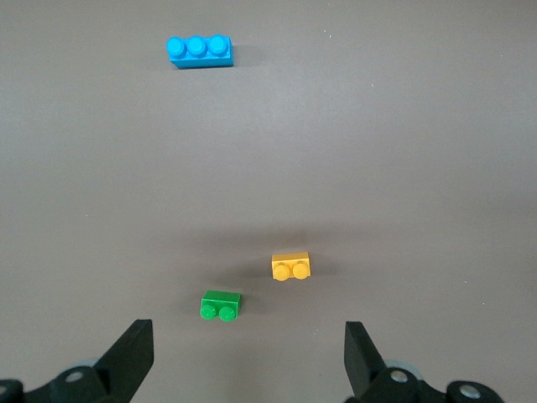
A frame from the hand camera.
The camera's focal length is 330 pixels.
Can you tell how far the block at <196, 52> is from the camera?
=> 47.4 centimeters
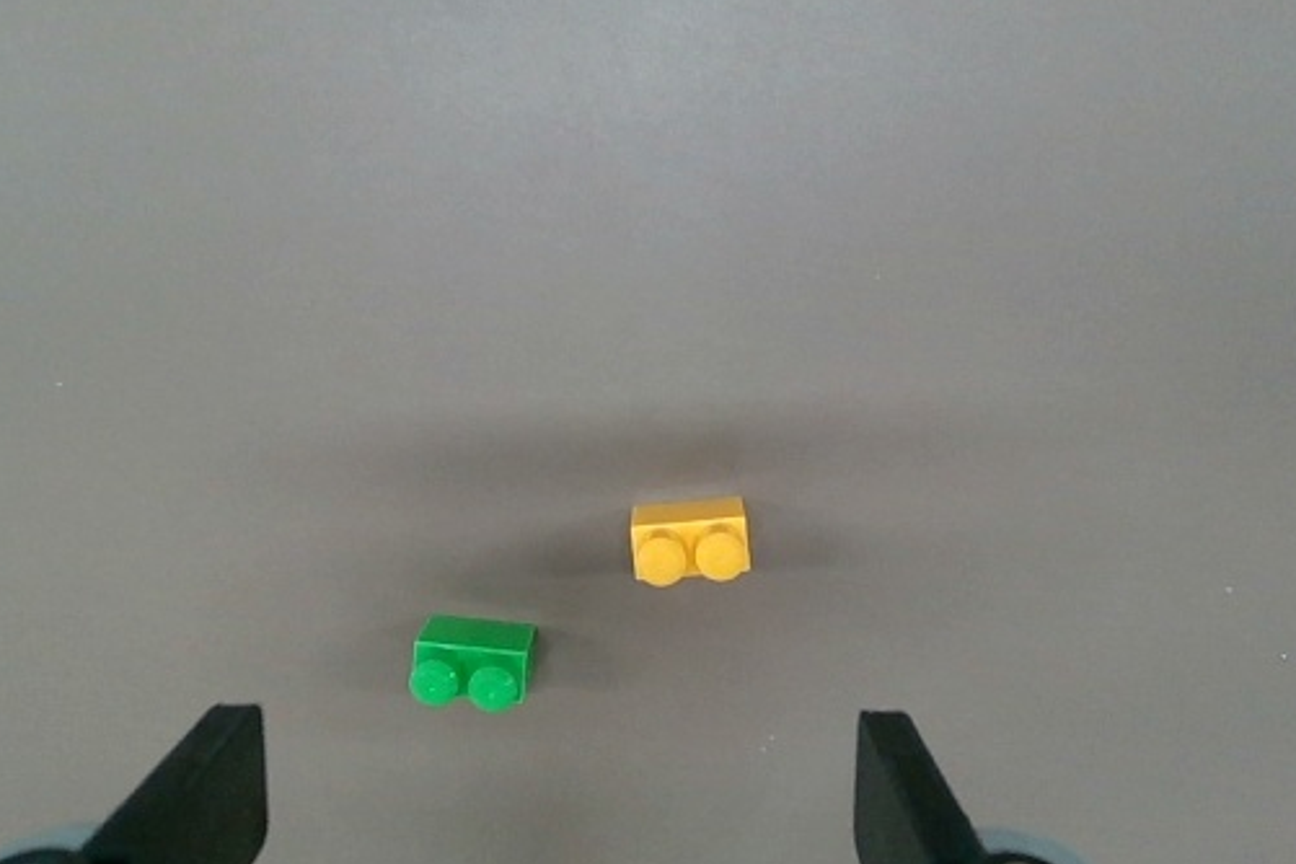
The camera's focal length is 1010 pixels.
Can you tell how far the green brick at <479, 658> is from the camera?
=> 53.0 centimeters
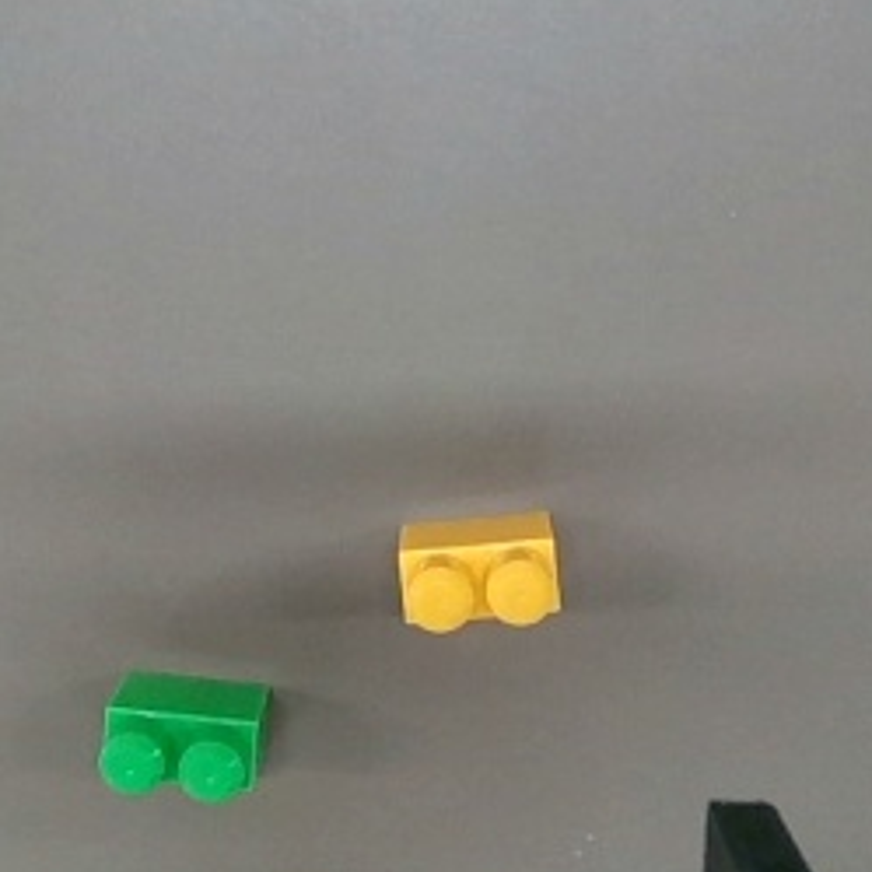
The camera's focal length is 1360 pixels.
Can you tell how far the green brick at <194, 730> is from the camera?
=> 53.1 centimeters
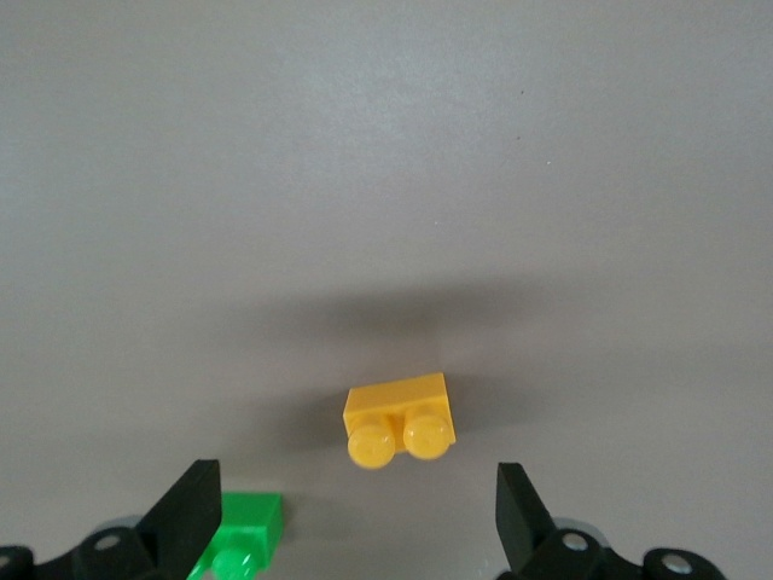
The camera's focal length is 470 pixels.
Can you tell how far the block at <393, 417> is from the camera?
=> 26.6 centimeters
